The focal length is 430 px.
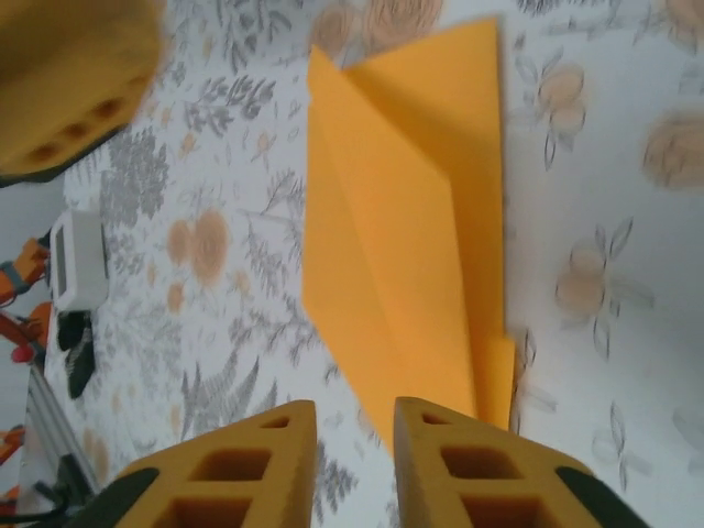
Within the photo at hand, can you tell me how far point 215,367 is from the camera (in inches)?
10.20

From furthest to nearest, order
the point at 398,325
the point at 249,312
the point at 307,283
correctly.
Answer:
the point at 249,312 > the point at 307,283 > the point at 398,325

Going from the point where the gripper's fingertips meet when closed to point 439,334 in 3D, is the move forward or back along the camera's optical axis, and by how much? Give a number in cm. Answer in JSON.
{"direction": "forward", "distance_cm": 4.6}

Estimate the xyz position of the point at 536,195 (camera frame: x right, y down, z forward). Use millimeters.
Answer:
(56, -21, 132)

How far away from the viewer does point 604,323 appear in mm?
118

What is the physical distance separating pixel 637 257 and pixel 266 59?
20.3 cm

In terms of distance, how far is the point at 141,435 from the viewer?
331 millimetres

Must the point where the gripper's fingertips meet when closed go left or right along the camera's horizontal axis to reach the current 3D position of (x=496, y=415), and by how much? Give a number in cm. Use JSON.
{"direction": "right", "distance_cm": 4.2}

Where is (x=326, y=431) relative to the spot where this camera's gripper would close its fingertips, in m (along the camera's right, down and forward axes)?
(-0.013, 0.041, 0.098)

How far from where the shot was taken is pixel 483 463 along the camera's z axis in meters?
0.073

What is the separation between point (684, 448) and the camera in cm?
10.5

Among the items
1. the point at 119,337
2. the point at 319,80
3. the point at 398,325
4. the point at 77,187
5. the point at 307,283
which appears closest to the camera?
the point at 398,325

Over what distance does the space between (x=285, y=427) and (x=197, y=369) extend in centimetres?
21.7

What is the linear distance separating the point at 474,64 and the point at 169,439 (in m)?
0.295

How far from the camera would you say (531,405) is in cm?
13.1

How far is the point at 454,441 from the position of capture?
72 millimetres

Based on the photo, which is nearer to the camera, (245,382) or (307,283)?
(307,283)

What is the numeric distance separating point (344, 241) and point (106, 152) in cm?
34.3

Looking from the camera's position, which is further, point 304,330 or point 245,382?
point 245,382

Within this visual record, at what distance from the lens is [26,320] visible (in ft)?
1.916

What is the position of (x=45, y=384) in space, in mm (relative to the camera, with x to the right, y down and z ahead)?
(-392, 155, 547)

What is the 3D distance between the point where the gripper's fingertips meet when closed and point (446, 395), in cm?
5.4

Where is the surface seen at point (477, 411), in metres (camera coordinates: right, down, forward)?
(0.039, 0.046, 0.134)

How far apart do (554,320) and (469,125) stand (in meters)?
0.068

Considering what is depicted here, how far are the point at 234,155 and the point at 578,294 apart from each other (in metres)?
0.199

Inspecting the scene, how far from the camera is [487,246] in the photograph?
138 mm
